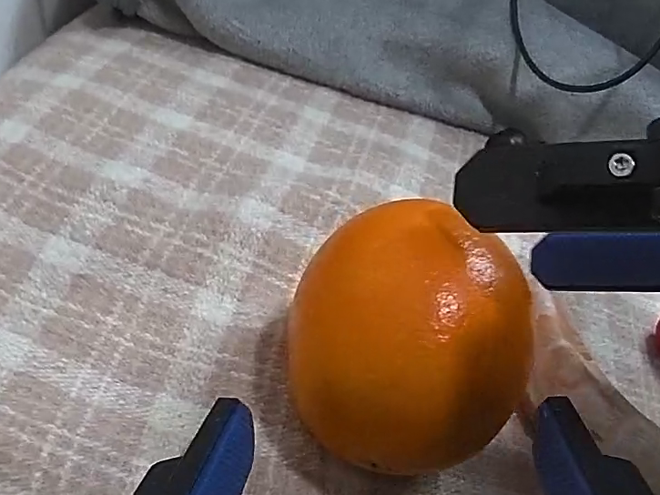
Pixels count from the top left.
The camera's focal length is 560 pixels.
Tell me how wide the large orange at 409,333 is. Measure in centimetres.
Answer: 5.8 cm
